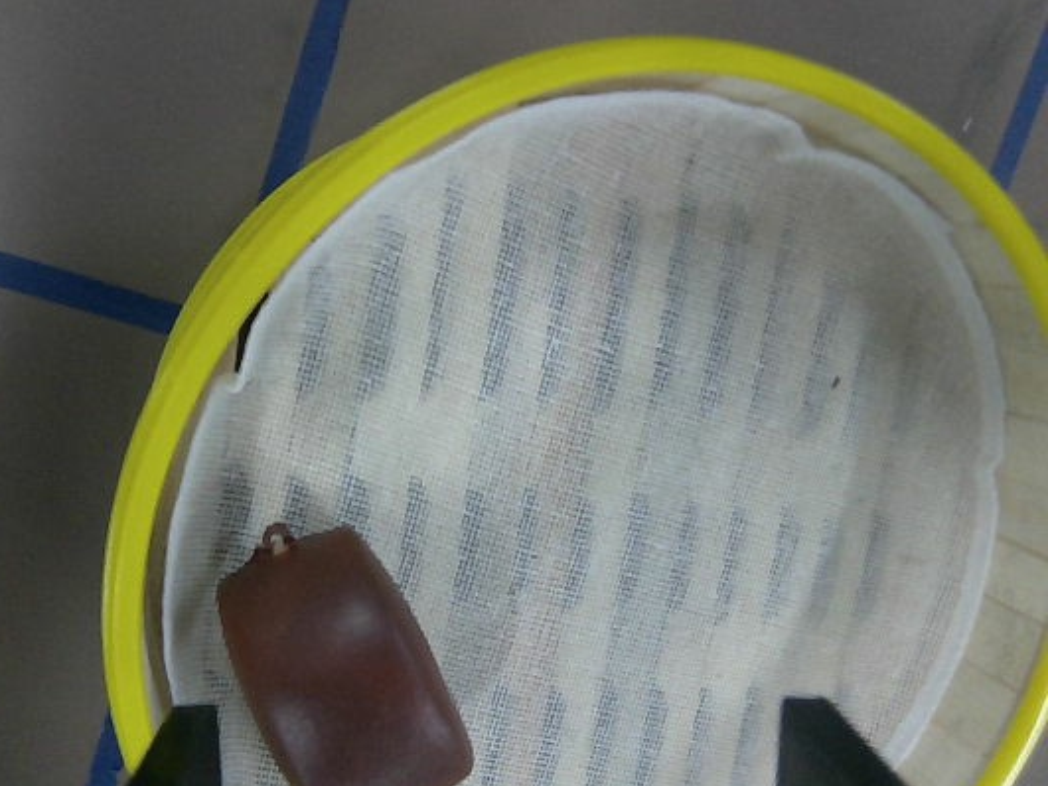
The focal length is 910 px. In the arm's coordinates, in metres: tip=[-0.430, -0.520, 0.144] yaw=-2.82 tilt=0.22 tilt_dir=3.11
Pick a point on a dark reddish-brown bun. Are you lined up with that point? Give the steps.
Dark reddish-brown bun: pixel (342, 676)
Where the gripper would land: (422, 592)
Gap right in the picture ≈ -0.023 m
Gap up in the picture ≈ -0.002 m
Picture right, in the arm's axes = (cos(yaw), sin(yaw)) = (cos(-2.82), sin(-2.82)) = (-0.949, -0.316)
Picture up, in the arm's axes = (-sin(yaw), cos(yaw)) = (0.316, -0.949)
Move = gap right · picture right + gap up · picture up = -0.023 · (-0.949, -0.316) + (-0.002) · (0.316, -0.949) = (0.021, 0.009) m
Goal = tip + move = (-0.430, -0.520) + (0.021, 0.009) = (-0.409, -0.511) m
Distance to move = √(0.021² + 0.009²) = 0.023 m
Lined up (within 0.02 m)? 0.023 ≥ 0.02, so no
